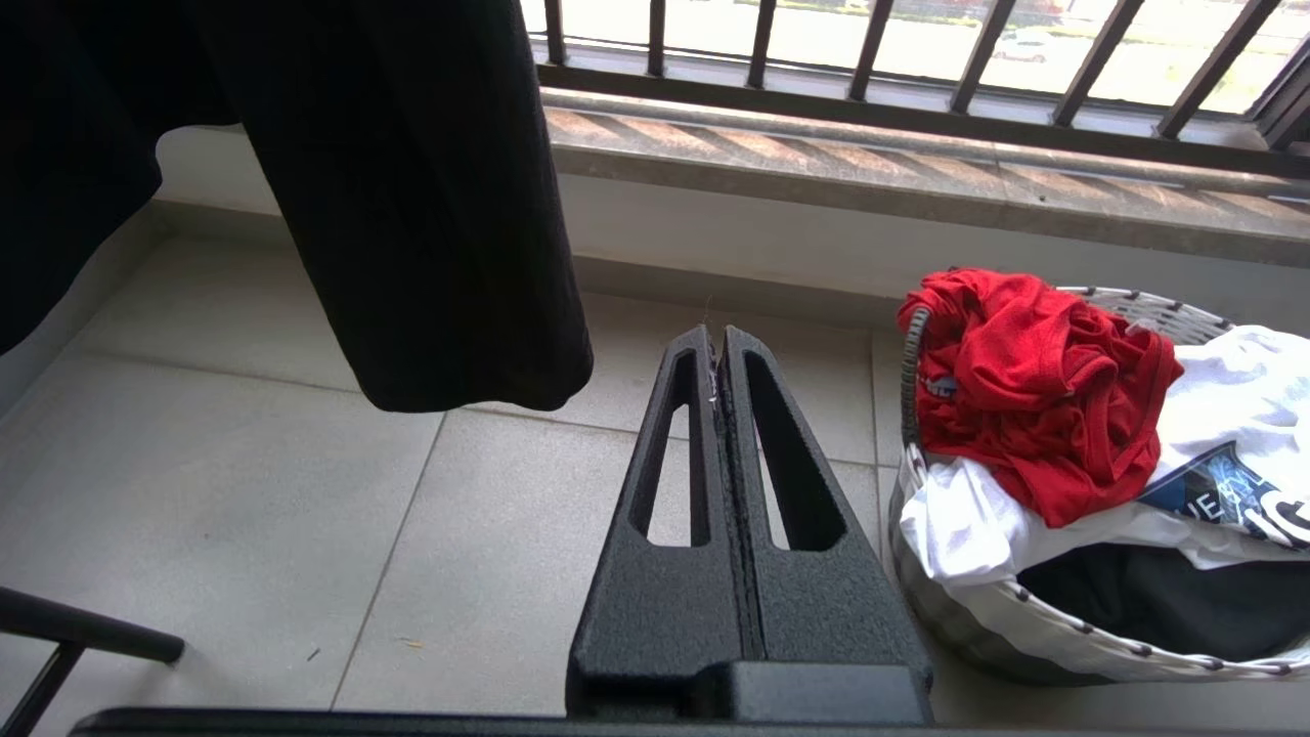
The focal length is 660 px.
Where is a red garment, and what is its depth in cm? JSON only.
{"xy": [1048, 416], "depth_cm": 48.9}
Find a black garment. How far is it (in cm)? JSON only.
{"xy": [1225, 612], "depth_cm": 49.4}
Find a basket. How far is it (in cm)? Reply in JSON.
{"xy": [1030, 643], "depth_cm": 54.4}
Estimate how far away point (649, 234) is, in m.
0.942
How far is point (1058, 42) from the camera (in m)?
0.791
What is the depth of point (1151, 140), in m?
0.802
